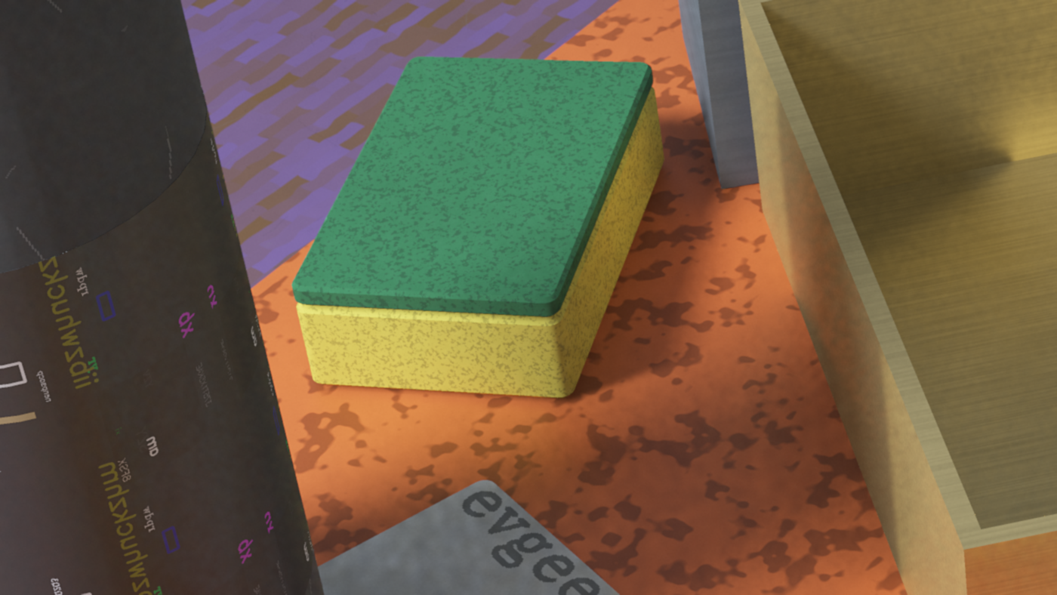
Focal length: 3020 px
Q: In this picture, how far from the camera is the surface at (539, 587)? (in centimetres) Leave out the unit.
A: 69.8
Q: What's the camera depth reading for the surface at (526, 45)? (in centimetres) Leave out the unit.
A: 221.1
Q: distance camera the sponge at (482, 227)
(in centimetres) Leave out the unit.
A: 76.2
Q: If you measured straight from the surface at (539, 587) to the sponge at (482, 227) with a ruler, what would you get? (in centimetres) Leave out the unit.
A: 10.7
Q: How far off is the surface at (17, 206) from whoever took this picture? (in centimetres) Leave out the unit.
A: 55.0
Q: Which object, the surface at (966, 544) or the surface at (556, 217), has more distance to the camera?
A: surface at (556, 217)
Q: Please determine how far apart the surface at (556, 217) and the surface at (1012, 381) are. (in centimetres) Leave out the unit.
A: 12.1
